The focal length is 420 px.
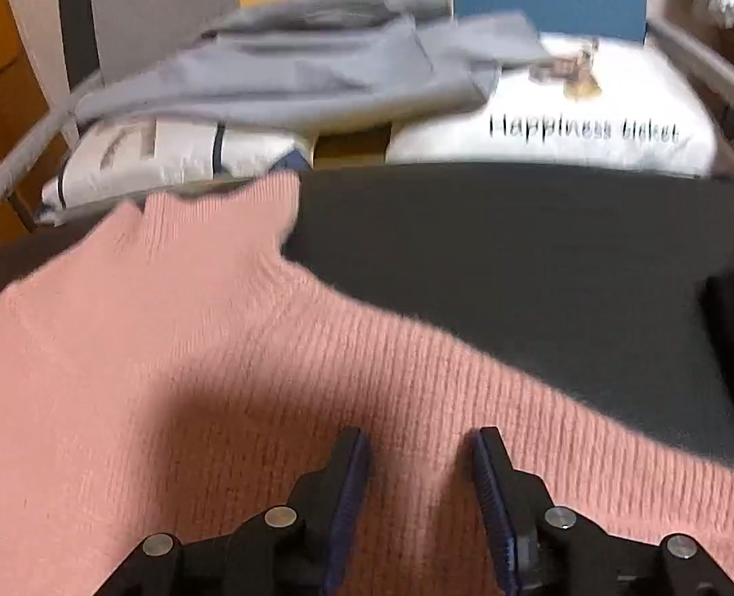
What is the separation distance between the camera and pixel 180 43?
66.0 cm

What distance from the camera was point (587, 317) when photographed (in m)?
0.149

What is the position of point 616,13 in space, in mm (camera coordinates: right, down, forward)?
(433, -541, 525)

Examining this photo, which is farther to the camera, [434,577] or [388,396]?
[388,396]

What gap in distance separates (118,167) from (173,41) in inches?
13.80

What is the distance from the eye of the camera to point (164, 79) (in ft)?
1.814

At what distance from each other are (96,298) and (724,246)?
0.329 meters

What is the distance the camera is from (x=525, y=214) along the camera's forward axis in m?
0.189

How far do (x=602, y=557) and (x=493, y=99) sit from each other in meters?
0.518

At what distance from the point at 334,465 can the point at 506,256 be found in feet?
0.398

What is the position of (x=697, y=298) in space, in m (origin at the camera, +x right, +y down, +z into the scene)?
(0.149, -0.002, 0.144)

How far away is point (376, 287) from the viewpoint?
0.572ft

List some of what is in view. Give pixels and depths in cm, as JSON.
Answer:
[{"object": "sweater", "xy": [172, 369], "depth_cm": 14.6}, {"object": "folded garment", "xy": [293, 65], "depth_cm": 50.5}, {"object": "counter", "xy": [529, 261], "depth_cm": 17.1}]

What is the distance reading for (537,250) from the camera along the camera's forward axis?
17.4 cm

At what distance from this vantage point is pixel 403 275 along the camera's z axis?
0.176m

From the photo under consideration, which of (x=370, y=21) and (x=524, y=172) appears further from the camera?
(x=370, y=21)

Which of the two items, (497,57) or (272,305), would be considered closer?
(272,305)

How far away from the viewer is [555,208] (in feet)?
0.620
